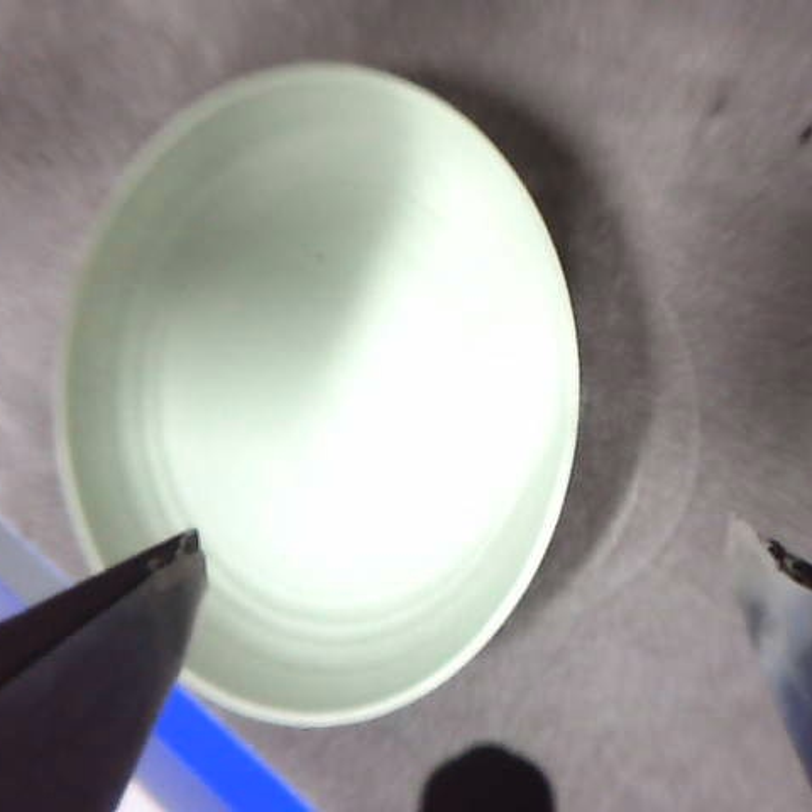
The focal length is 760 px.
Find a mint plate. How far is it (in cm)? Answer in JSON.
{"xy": [329, 374], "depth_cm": 25.0}
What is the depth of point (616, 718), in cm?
21.3
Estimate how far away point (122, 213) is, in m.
0.27
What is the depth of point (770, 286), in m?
0.20
